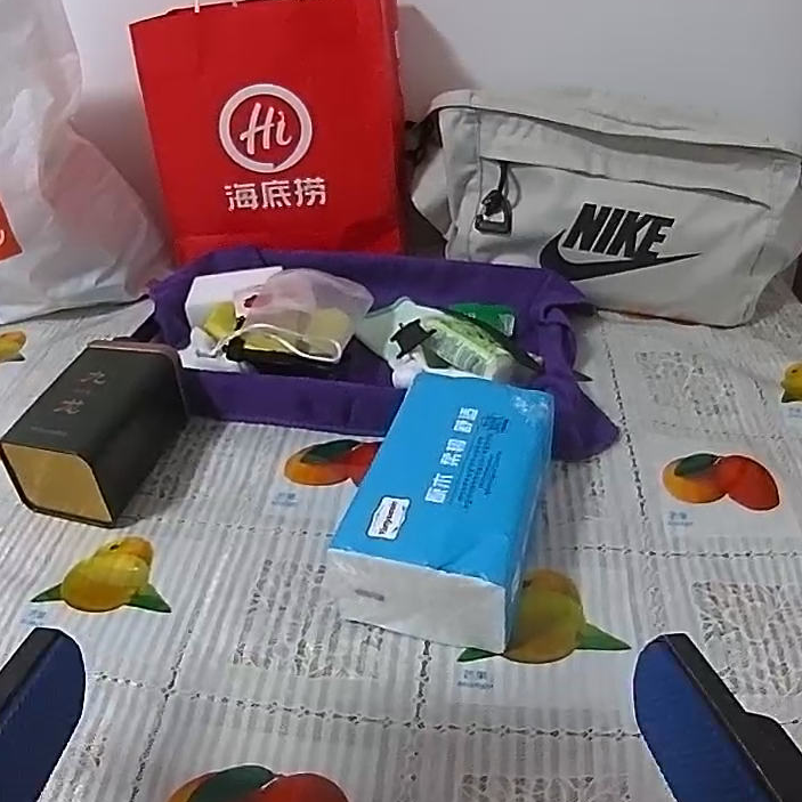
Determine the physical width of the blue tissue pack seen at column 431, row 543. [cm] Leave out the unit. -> 8.9
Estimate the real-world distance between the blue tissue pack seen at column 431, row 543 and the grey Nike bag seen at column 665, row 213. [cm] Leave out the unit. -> 39.2
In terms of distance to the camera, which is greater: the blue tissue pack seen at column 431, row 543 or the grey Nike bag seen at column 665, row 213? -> grey Nike bag
